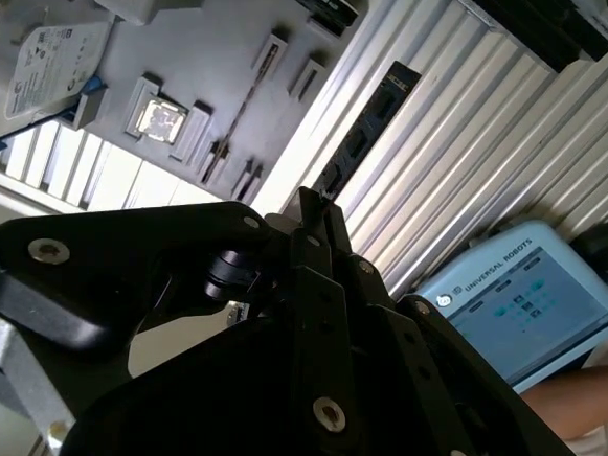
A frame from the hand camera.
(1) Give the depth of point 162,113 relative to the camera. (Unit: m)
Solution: approx. 0.355m
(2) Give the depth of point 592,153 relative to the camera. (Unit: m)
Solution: approx. 0.402m
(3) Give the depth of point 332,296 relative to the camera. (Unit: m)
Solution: approx. 0.093m
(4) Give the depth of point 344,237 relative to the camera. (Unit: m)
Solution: approx. 0.137m
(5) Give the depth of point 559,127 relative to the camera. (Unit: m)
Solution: approx. 0.389m
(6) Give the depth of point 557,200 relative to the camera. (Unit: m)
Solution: approx. 0.429m
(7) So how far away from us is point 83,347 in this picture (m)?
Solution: approx. 0.066m
